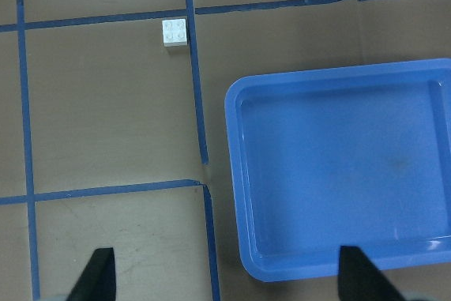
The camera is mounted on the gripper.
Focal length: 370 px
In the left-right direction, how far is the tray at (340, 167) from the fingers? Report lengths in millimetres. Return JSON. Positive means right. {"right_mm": 183}
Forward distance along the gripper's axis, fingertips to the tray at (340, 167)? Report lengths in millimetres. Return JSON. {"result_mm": 345}
